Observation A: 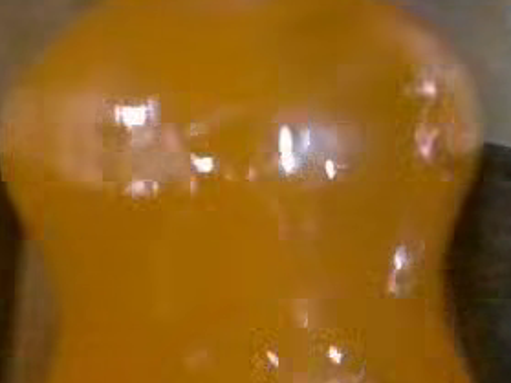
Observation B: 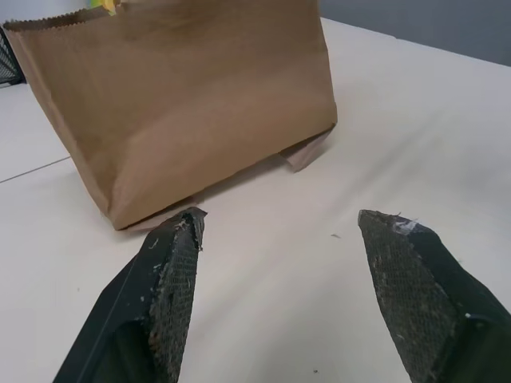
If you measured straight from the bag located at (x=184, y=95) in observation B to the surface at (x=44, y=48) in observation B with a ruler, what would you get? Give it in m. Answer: 0.082 m
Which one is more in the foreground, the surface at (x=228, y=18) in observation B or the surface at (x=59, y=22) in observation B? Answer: the surface at (x=59, y=22) in observation B
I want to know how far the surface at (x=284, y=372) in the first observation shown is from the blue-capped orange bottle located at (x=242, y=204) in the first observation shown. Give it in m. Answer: 0.020 m
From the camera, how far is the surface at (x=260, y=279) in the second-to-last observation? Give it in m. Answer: 0.081 m
